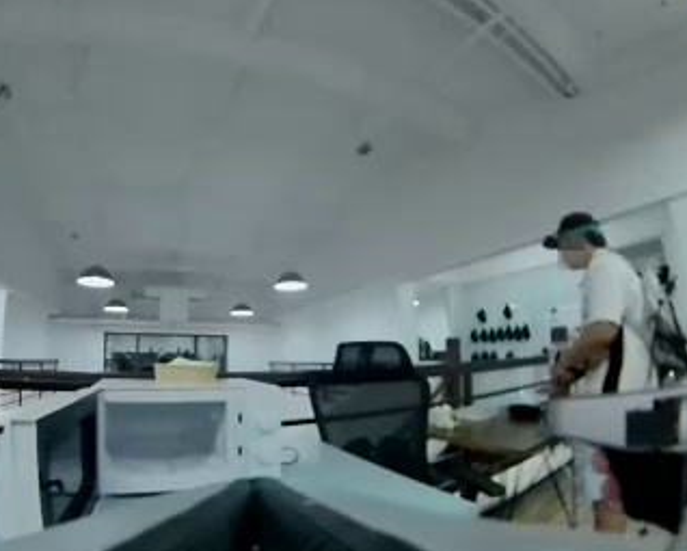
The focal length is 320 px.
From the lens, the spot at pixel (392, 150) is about 14.8 ft away.
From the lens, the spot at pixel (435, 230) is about 15.9 ft away.
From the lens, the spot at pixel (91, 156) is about 10.7 ft away.
